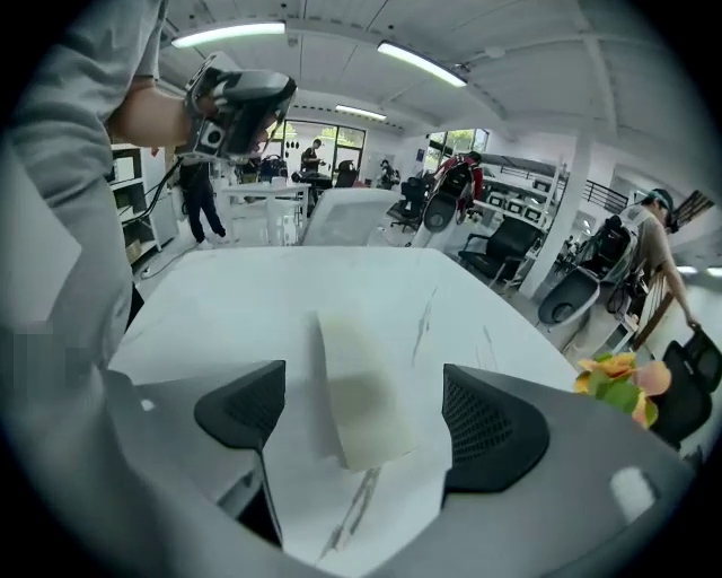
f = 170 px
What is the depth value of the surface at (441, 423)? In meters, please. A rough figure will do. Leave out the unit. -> 0.13
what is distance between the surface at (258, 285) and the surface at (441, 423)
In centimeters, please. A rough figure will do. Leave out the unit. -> 31
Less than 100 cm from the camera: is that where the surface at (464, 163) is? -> No
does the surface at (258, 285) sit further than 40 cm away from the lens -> No
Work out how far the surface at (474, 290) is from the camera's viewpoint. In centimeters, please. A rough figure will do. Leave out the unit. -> 35
